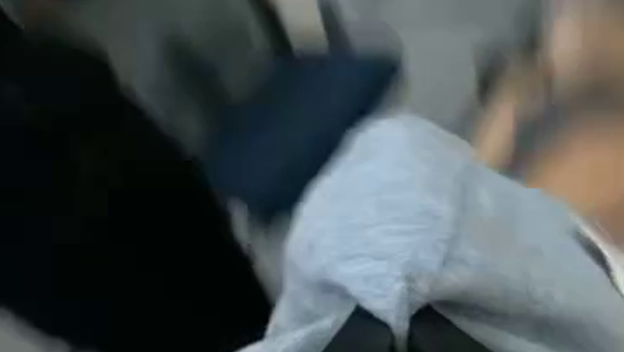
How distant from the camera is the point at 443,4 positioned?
230.4cm

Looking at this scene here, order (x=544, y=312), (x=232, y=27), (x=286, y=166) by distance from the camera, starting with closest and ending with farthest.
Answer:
(x=544, y=312) → (x=286, y=166) → (x=232, y=27)

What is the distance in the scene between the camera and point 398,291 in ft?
0.30

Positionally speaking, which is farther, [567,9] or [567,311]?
[567,9]

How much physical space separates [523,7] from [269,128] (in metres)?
1.22

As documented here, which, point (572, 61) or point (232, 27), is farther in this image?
point (232, 27)

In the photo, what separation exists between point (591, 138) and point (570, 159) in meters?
0.02

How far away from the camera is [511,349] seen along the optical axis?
9.5 centimetres

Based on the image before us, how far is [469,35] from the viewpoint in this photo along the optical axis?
6.750 ft

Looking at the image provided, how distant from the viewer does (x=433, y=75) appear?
2.01 metres

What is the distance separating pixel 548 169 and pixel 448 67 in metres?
1.66

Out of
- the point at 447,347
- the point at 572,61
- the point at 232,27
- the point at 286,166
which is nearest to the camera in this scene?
the point at 447,347

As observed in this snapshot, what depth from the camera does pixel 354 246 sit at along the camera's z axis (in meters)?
0.10

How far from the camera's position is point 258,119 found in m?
1.30

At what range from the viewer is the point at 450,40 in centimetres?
210.0

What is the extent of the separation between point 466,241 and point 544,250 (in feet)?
0.07

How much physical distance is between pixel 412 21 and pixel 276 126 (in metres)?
1.30

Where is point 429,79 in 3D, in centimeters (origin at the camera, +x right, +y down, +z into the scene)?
(41.6, -33.6, 200.5)

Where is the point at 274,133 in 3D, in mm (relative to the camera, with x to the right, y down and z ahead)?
(-79, -89, 1226)

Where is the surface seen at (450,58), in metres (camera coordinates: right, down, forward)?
(0.493, -0.413, 2.023)

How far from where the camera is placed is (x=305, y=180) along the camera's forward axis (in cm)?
114.9

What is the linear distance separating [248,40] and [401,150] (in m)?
1.40
